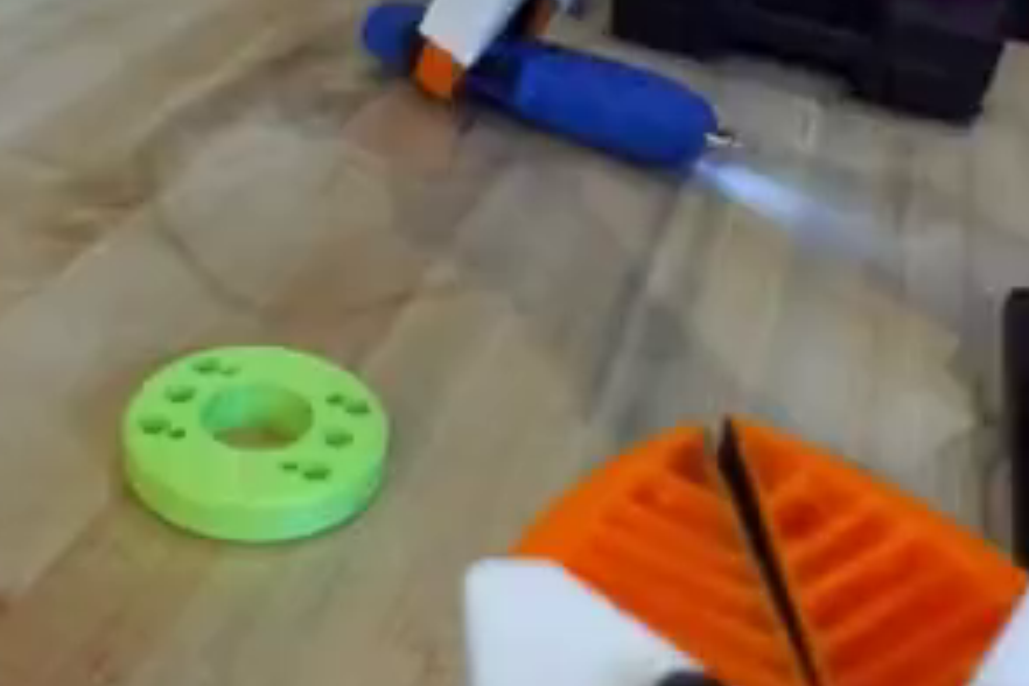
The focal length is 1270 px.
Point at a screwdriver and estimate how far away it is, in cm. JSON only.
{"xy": [589, 99], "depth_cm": 65.5}
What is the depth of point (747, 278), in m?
0.58
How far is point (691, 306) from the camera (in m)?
0.55
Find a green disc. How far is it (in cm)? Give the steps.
Pixel: (257, 432)
Endpoints: (124, 444), (386, 444)
Apparent span = 386 - 124 = 262 px
Real span ~ 8.6 cm
Depth = focal length * real span / apparent span = 1270 * 8.6 / 262 = 41.7 cm
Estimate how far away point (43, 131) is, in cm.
63.2
